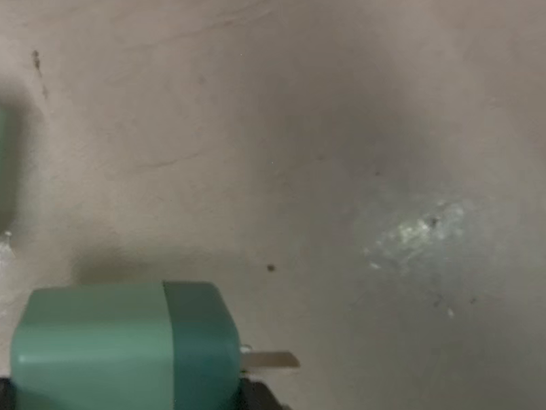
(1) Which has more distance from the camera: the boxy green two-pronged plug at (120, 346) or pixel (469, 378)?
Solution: Pixel (469, 378), I'd say.
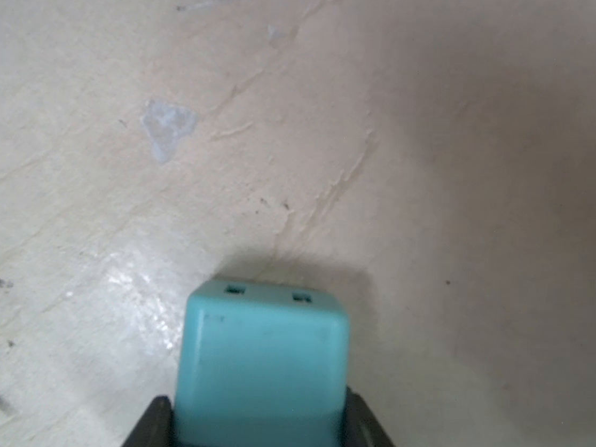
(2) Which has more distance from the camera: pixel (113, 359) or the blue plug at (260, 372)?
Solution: Pixel (113, 359), I'd say.
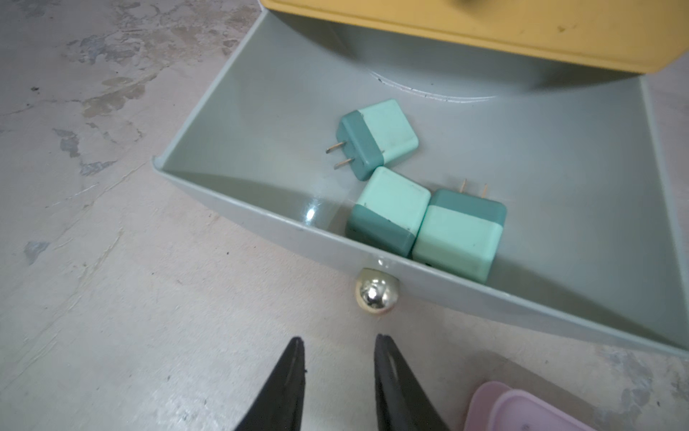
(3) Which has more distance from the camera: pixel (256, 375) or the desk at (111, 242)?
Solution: The desk at (111, 242), I'd say.
